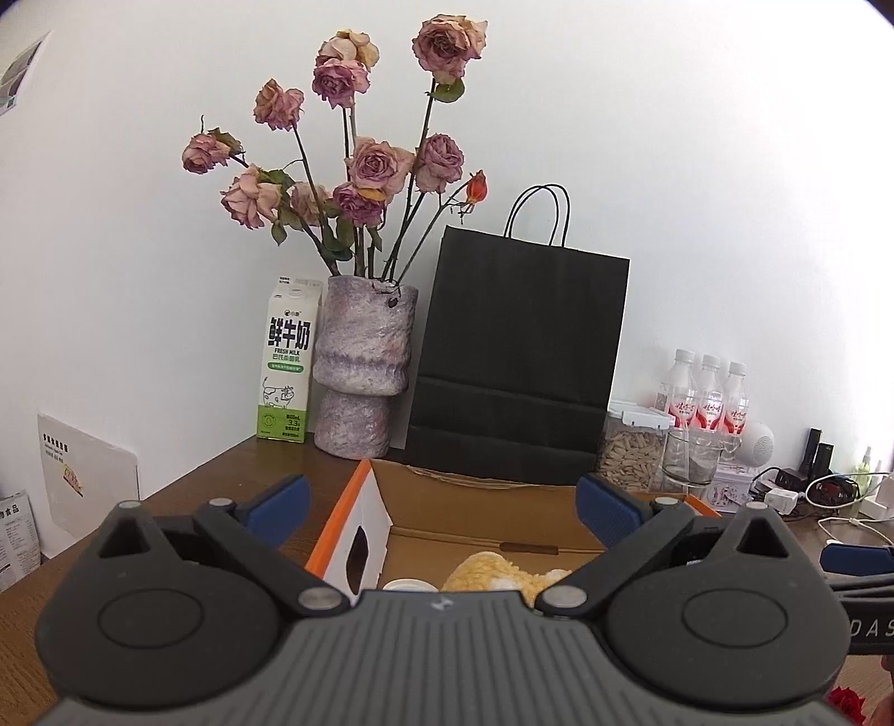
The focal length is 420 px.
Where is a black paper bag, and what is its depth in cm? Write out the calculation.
Pixel: (523, 329)
Edges: (428, 317), (617, 350)
Span in pixels = √((617 - 428)² + (350 - 317)²) = 192 px
Actual span ≈ 24.7 cm
Depth = focal length · actual span / span in pixels = 420 · 24.7 / 192 = 54.0 cm
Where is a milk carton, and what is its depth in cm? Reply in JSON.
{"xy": [290, 313], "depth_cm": 54.2}
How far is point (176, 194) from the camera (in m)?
0.623
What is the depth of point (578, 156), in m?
0.590
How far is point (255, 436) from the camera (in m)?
0.556
